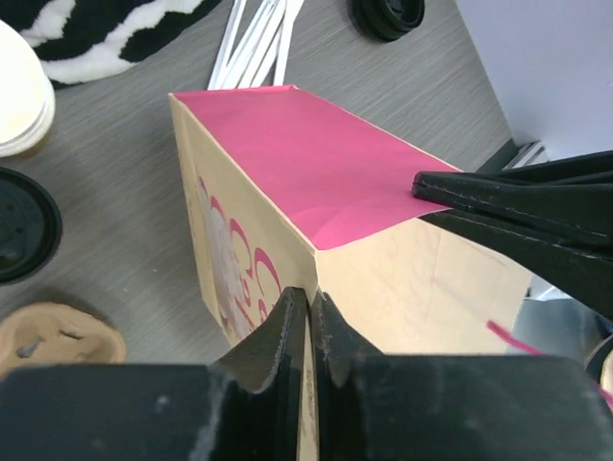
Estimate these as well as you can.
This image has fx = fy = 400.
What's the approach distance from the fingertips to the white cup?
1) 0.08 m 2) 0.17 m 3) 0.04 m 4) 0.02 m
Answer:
2
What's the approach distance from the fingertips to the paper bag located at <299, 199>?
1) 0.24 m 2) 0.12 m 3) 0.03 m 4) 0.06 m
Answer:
3
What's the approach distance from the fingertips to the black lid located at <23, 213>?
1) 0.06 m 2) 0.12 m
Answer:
2
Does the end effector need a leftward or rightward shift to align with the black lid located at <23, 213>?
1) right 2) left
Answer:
2
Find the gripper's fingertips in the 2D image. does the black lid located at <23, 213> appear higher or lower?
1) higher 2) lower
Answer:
1
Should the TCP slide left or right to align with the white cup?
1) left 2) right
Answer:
1
